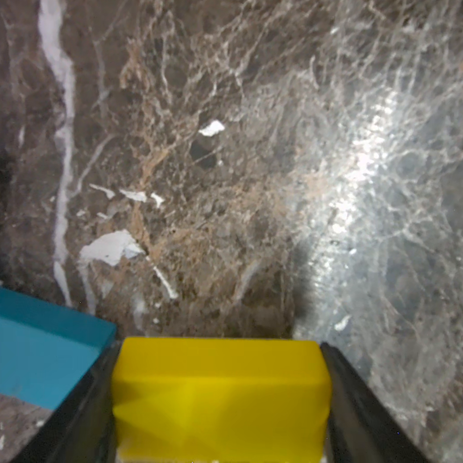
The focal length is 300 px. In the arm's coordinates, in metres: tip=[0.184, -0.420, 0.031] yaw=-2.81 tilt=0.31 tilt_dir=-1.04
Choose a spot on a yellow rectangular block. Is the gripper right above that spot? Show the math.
Yellow rectangular block: at (221, 390)
Where the gripper would land: (220, 363)
Offset right in the picture ≈ 0.000 m
Offset up in the picture ≈ 0.004 m
Picture right, in the arm's axes = (cos(yaw), sin(yaw)) = (cos(-2.81), sin(-2.81)) = (-0.946, -0.326)
Picture up, in the arm's axes = (-sin(yaw), cos(yaw)) = (0.326, -0.946)
Move = offset right × picture right + offset up × picture up = 0.000 × (-0.946, -0.326) + 0.004 × (0.326, -0.946) = (0.001, -0.004) m
New position = tip + move = (0.184, -0.420) + (0.001, -0.004) = (0.185, -0.424) m
Distance to move = √(0.001² + (-0.004)²) = 0.004 m
Lined up (within 0.02 m)? 0.004 < 0.02, so yes
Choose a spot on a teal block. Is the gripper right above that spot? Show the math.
Teal block: at (14, 345)
Where the gripper would land: (220, 363)
Offset right in the picture ≈ -0.073 m
Offset up in the picture ≈ 0.000 m
Picture right, in the arm's axes = (cos(yaw), sin(yaw)) = (cos(-2.81), sin(-2.81)) = (-0.946, -0.326)
Picture up, in the arm's axes = (-sin(yaw), cos(yaw)) = (0.326, -0.946)
Move = offset right × picture right + offset up × picture up = -0.073 × (-0.946, -0.326) + 0.000 × (0.326, -0.946) = (0.069, 0.024) m
New position = tip + move = (0.184, -0.420) + (0.069, 0.024) = (0.253, -0.396) m
Distance to move = √(0.069² + 0.024²) = 0.073 m
Lined up (within 0.02 m)? 0.073 ≥ 0.02, so no
